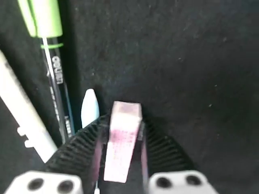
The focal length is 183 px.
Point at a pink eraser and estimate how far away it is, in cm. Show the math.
Pixel: (119, 155)
Edges: (107, 140), (135, 143)
Apparent size = sqrt((135 - 107)^2 + (143 - 140)^2) = 28 px
True size: about 1.8 cm
Depth = focal length * true size / apparent size = 183 * 1.8 / 28 = 11.8 cm
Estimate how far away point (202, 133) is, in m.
0.13
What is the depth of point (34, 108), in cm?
12.2
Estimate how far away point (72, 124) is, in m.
0.13
